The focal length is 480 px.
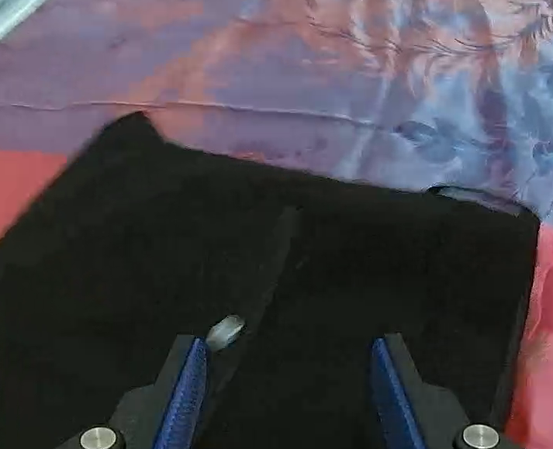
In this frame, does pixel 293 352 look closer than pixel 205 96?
Yes

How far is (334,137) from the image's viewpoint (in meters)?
0.337

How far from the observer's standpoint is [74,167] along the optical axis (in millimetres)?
325

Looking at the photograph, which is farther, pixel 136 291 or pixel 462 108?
pixel 462 108

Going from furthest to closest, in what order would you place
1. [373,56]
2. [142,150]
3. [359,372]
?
[373,56] → [142,150] → [359,372]

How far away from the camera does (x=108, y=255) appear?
10.43 inches

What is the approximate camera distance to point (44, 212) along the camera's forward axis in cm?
30.4

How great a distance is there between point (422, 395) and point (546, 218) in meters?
0.210

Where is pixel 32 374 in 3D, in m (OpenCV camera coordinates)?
(-0.137, 0.084, 0.233)

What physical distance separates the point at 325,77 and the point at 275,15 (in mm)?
142

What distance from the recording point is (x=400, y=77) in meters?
0.364

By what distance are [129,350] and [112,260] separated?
58 millimetres

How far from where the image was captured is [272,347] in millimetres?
211

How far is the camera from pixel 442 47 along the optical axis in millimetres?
376

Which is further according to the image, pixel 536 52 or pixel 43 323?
pixel 536 52

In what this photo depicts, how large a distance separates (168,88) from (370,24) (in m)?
0.204

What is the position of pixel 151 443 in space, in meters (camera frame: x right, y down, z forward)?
(-0.022, 0.039, 0.076)

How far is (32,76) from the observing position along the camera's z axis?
1.758 feet

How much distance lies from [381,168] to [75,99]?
1.128 ft

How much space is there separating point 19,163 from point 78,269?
223 millimetres

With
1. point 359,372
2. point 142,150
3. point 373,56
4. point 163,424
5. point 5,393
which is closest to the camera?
point 163,424

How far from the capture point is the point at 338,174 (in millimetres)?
311

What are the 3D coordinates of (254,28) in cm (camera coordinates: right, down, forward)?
(-2.3, -20.5, 46.9)
